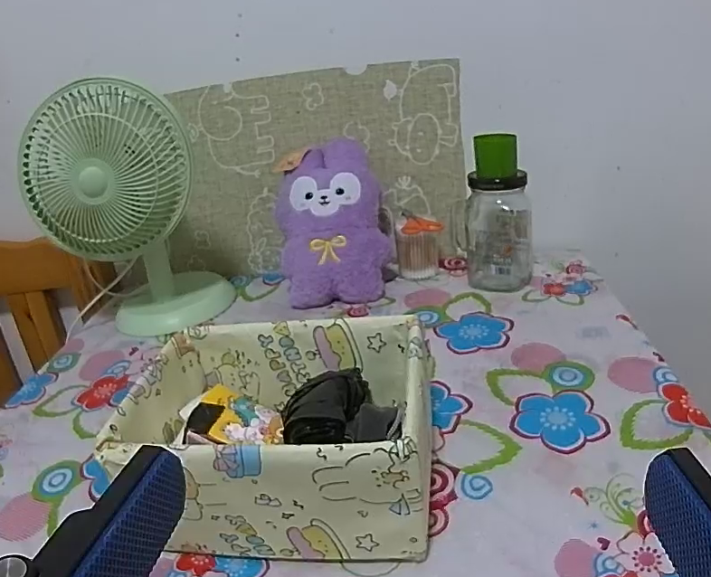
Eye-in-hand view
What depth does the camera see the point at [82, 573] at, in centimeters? 7.1 cm.
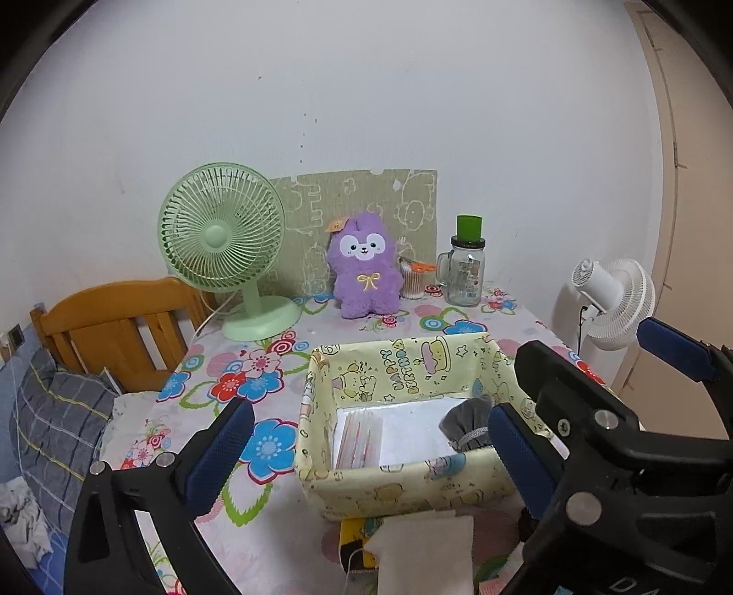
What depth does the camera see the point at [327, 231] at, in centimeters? 56.9 cm.
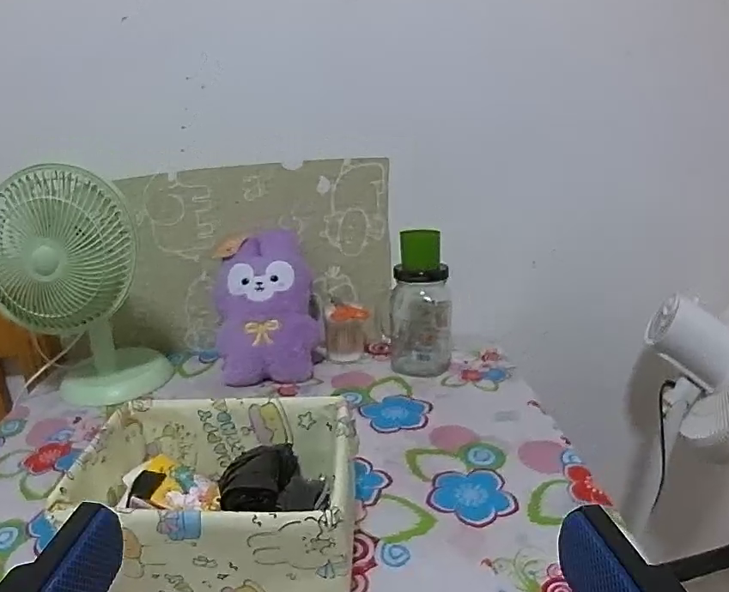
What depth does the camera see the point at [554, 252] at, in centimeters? 80.0 cm.
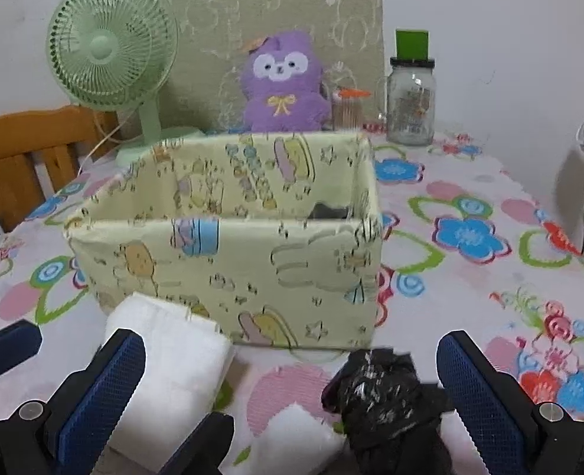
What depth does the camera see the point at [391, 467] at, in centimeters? 13.4 cm.
